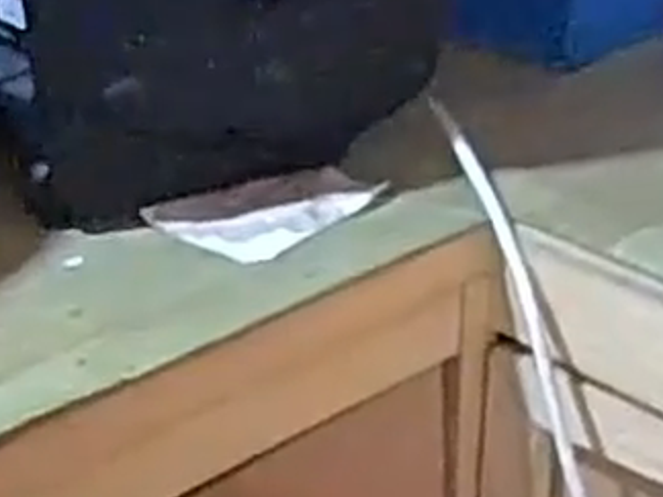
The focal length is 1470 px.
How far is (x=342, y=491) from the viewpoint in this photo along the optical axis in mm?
1000

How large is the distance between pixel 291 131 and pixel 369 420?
203mm

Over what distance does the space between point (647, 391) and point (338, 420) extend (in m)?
0.19

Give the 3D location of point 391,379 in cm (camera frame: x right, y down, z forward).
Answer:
(3.8, 8.4, 95.6)

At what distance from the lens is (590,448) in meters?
0.94

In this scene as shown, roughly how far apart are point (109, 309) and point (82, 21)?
185 millimetres

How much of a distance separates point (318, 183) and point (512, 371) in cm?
18.7

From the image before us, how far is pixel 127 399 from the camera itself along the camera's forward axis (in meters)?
0.79

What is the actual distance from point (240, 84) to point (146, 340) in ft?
0.75

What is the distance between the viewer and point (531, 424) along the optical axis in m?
0.99

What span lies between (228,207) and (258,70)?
0.311 ft

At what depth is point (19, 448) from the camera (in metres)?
0.75

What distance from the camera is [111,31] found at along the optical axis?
0.91m

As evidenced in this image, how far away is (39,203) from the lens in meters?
0.94

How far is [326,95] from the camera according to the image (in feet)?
3.35

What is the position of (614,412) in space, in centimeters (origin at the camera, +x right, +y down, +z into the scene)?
(17.2, 9.9, 91.8)

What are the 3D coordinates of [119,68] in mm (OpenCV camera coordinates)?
(-134, -114, 918)

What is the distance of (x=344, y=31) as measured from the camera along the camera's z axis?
1.01 m
